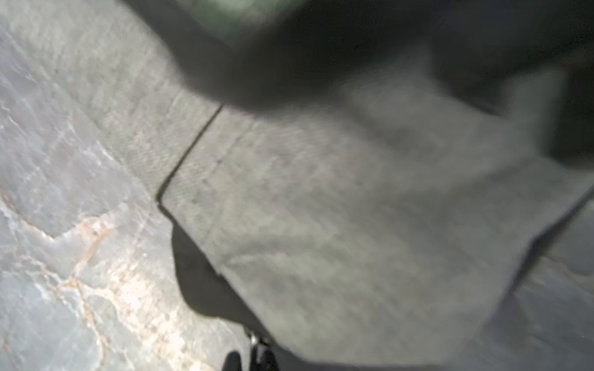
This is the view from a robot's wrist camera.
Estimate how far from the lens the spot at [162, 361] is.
4.2 in
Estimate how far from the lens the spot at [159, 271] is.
4.4 in
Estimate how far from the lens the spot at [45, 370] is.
4.3 in
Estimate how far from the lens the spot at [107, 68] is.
4.7 in
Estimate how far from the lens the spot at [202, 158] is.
4.4 in
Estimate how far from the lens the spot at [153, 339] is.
4.3 in
